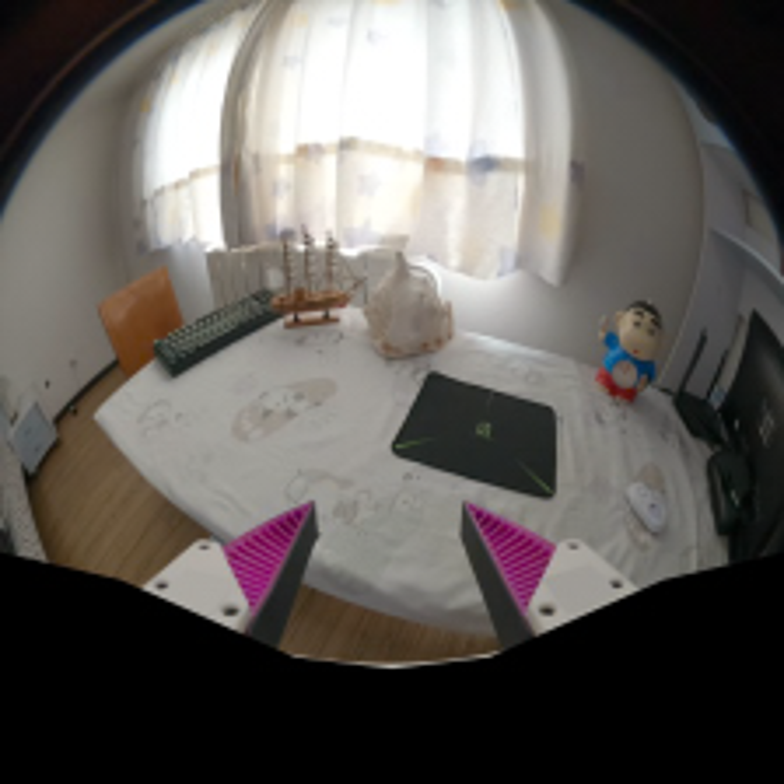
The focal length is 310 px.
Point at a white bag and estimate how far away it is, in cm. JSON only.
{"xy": [407, 309], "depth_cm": 56.8}
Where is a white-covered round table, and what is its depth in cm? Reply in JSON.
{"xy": [316, 439], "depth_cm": 44.0}
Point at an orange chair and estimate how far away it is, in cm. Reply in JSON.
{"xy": [141, 323], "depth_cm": 78.5}
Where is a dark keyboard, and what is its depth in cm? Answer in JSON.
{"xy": [218, 334], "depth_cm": 58.8}
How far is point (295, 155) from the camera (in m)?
0.680
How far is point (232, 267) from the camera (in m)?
0.999
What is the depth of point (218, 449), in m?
0.406
